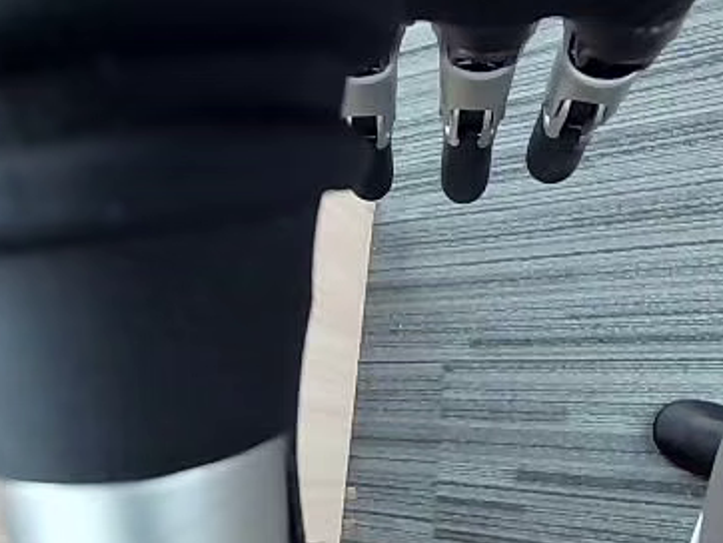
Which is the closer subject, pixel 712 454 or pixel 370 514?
pixel 712 454

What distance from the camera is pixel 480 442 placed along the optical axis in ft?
2.095

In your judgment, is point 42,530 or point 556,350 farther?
point 556,350

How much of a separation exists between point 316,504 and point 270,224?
0.668 meters

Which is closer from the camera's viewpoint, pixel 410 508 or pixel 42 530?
pixel 42 530

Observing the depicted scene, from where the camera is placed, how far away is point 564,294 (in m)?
0.645

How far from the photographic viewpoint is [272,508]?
60 millimetres

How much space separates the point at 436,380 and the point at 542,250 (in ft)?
0.624

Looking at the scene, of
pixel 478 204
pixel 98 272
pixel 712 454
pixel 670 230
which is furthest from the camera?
pixel 478 204

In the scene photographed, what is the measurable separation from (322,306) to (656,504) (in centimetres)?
40.3

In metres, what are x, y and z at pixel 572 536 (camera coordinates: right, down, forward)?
(0.208, 0.261, 0.562)

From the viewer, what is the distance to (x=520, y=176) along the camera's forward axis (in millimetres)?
717

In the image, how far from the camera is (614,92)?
14.8 cm

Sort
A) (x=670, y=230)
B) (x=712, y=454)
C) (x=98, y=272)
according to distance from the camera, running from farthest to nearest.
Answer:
(x=670, y=230) → (x=712, y=454) → (x=98, y=272)

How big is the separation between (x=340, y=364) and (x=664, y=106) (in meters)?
0.457

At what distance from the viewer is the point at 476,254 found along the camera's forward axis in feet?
2.342

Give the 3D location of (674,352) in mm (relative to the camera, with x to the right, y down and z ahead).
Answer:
(305, 79, 571)

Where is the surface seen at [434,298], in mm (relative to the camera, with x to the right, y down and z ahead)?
(89, 34, 725)

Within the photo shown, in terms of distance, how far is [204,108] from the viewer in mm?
49

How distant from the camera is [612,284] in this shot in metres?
0.623

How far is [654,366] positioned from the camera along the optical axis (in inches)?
22.67

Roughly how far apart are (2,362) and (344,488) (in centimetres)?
70.4

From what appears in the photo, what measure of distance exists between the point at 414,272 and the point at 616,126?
0.279 m
